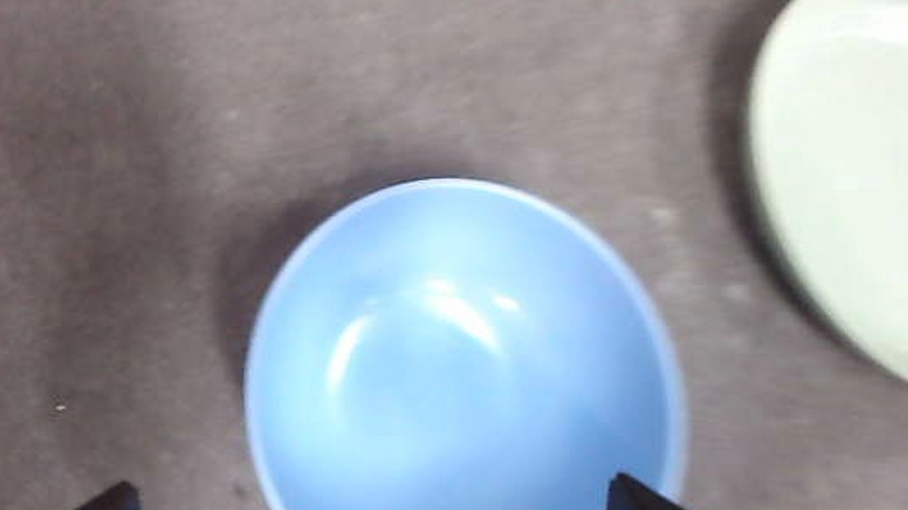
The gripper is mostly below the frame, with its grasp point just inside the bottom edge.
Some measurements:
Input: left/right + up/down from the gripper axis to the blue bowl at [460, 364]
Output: 1.1 in to the right, then 1.7 in down
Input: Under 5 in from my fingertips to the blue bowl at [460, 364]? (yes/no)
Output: no
